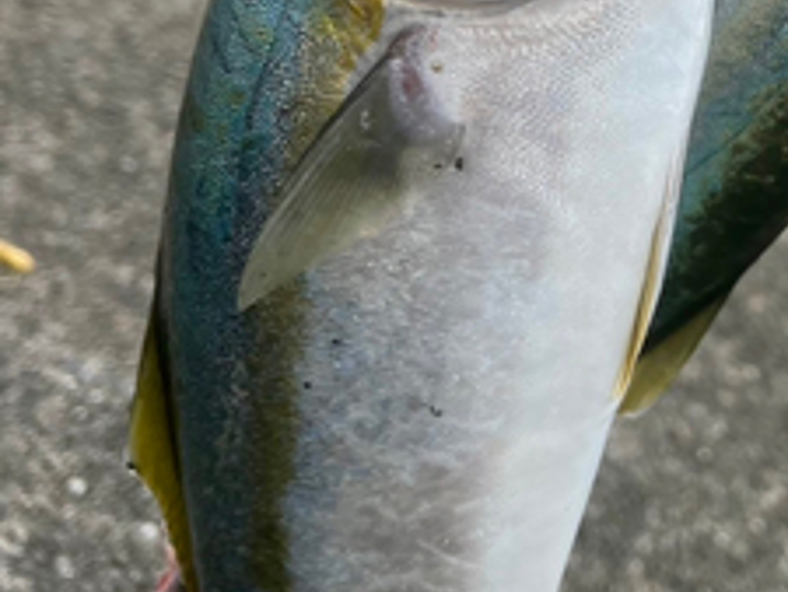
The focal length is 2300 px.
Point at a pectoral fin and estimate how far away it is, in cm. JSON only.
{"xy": [358, 169], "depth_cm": 35.7}
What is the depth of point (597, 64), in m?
0.353
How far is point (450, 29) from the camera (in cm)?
35.8
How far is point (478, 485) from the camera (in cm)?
37.4
